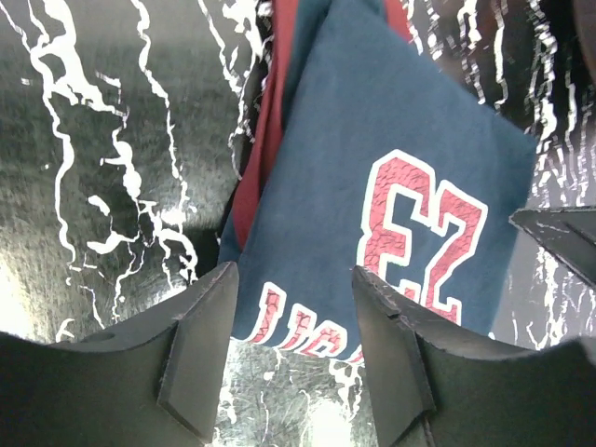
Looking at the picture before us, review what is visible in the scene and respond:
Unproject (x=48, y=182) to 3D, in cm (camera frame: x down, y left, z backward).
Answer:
(-2.1, 12.1, -17.3)

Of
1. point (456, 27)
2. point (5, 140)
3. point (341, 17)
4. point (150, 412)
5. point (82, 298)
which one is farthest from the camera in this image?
point (456, 27)

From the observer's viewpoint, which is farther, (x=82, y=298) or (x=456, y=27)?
(x=456, y=27)

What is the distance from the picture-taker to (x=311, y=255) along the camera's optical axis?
20.6 cm

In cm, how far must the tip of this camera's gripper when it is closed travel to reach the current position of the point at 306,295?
5.6

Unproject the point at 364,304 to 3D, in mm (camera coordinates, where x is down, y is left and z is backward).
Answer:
(27, -23, -126)

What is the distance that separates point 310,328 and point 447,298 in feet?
0.417

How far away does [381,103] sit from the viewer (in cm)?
23.0

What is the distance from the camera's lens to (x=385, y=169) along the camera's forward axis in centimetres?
23.4

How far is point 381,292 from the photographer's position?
0.109m

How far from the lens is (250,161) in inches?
8.32

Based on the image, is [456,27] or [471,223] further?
[456,27]

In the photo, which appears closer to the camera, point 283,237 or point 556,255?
point 283,237

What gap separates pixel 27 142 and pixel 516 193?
0.344 meters

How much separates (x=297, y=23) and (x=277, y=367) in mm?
222

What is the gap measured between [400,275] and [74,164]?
0.657ft

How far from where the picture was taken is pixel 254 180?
0.208 metres

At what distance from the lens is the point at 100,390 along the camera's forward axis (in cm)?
5.4

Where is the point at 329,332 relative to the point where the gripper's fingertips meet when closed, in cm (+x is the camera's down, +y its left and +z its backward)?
(4.1, -1.9, -5.8)

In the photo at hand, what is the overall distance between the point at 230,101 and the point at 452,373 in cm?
19.8

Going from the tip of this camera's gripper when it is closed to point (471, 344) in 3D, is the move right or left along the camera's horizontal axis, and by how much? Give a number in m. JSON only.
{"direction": "right", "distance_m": 0.036}

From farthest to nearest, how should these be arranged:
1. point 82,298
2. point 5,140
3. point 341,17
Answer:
point 341,17 → point 82,298 → point 5,140

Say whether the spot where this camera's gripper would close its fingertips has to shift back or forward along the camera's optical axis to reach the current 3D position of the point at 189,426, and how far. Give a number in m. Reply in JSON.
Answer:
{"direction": "back", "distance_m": 0.062}

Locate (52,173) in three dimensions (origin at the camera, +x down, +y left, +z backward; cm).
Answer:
(-2.6, 11.9, -17.3)

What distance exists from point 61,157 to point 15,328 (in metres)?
0.084

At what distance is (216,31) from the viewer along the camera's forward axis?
207 millimetres

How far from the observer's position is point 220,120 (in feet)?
0.698
